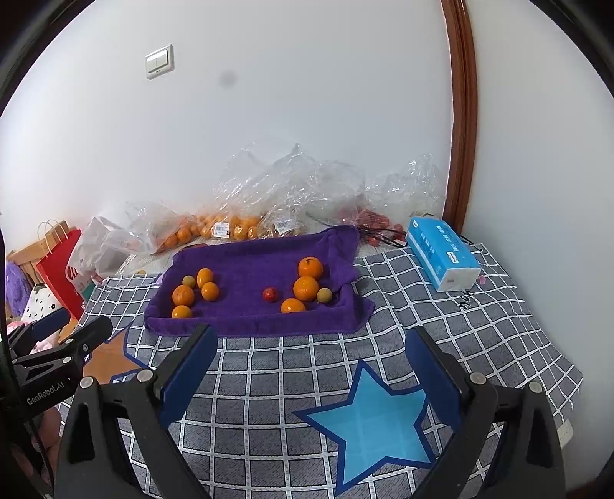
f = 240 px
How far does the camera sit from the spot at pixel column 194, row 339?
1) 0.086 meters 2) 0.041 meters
1
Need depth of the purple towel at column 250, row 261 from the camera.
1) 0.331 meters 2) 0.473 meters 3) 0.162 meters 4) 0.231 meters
2
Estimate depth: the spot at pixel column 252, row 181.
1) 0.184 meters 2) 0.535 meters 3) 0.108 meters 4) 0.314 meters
2
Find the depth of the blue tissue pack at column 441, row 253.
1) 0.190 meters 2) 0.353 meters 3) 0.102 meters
2
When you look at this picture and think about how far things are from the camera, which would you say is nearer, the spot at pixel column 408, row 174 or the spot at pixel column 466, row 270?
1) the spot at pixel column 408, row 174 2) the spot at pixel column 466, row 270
2
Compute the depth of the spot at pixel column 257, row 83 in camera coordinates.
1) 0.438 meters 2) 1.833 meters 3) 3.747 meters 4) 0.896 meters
1
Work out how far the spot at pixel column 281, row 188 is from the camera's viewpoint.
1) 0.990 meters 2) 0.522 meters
2
